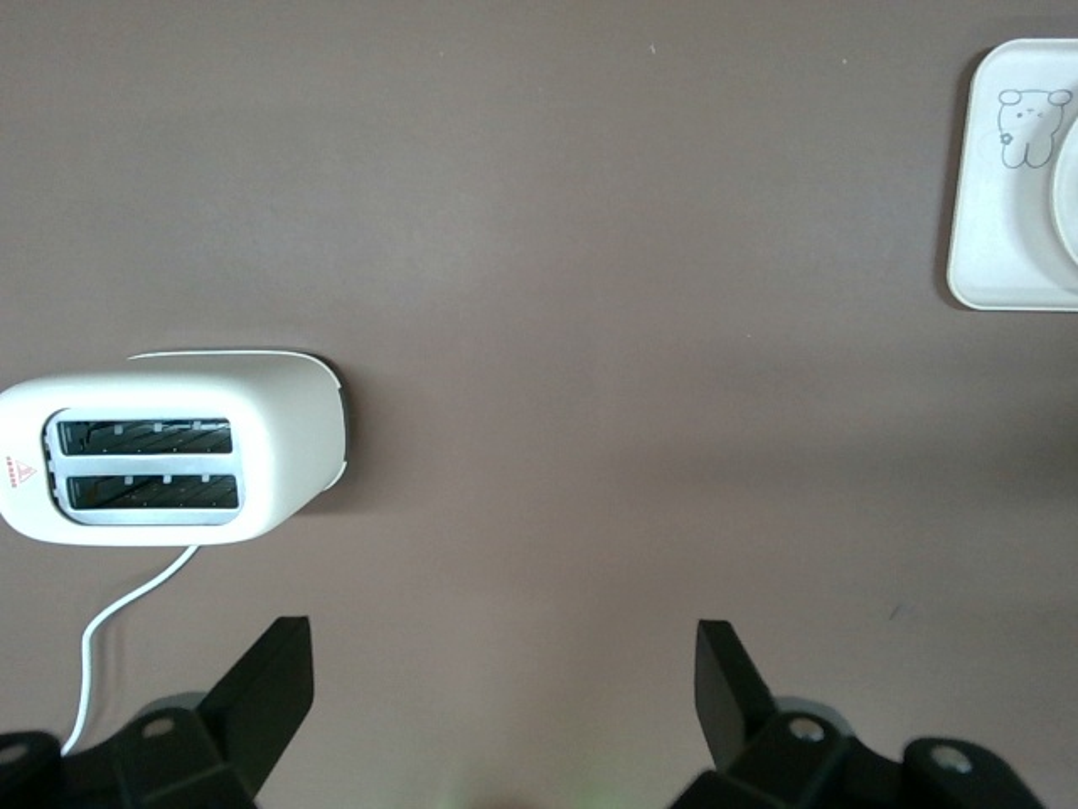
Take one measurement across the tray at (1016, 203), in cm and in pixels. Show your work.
Actual size ≈ 22.3 cm
Edge pixels: (1013, 41), (1013, 309)
Size in pixels = 309 - 41 = 268 px
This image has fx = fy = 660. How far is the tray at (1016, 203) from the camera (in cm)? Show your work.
Depth = focal length · actual size / size in pixels = 660 · 22.3 / 268 = 54.9 cm
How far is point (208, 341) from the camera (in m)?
0.61
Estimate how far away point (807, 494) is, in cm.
62.3
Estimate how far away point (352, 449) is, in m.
0.63
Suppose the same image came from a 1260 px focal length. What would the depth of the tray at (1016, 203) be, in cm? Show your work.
Depth = focal length · actual size / size in pixels = 1260 · 22.3 / 268 = 104.8 cm
